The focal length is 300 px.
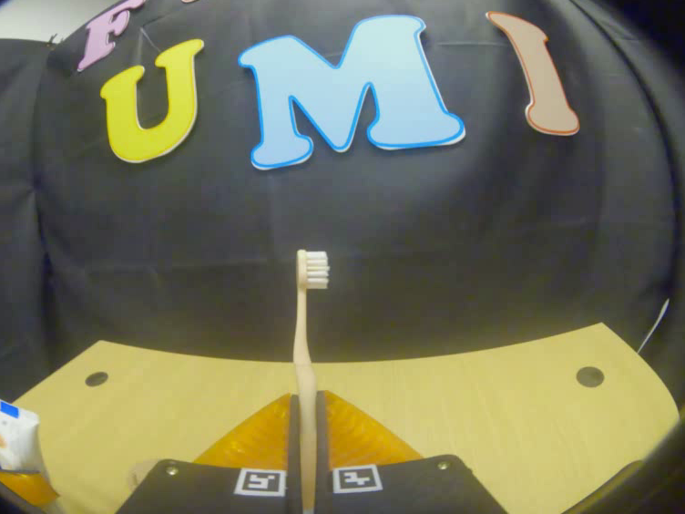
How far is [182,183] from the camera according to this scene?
0.476m

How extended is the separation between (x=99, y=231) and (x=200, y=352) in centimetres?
41.7

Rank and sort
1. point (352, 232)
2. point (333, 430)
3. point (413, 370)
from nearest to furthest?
point (333, 430)
point (413, 370)
point (352, 232)

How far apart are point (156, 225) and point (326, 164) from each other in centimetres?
37.0

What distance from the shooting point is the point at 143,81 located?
0.425 meters

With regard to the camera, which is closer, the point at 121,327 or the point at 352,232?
the point at 352,232

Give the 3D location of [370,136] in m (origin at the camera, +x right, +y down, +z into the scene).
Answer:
(0.048, -0.211, 0.417)

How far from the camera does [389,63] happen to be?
1.235 ft

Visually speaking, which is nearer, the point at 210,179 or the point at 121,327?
the point at 210,179

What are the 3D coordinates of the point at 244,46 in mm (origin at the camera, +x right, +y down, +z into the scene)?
(-168, -460, 396)

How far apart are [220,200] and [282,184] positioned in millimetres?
122

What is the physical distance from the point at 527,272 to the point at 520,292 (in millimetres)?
43

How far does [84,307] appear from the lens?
584 mm

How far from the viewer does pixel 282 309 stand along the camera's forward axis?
52.1 centimetres

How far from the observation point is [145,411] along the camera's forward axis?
31.0 centimetres

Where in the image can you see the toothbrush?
(301, 348)

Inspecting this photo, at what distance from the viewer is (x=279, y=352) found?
550 mm

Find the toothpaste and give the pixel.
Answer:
(14, 434)

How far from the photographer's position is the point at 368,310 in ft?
1.645
